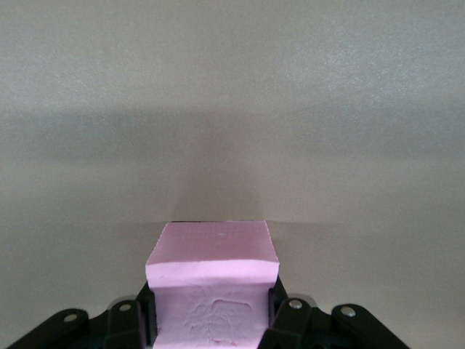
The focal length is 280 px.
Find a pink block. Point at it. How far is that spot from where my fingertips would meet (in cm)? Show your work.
Where the fingertips would meet: pixel (215, 278), depth ~ 16.4 cm
Pink block: pixel (212, 270), depth ~ 12.7 cm
Ahead = object depth - fingertip depth = 12.7 - 16.4 = -3.7 cm
Right of the fingertips ~ 0.1 cm
Down from the fingertips ~ -1.7 cm
Straight-line distance = sqrt(ahead**2 + right**2 + down**2) = sqrt((-3.7)**2 + 0.1**2 + (-1.7)**2) = 4.1 cm
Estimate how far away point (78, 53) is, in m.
0.159
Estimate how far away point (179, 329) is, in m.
0.130
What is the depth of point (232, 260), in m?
0.128
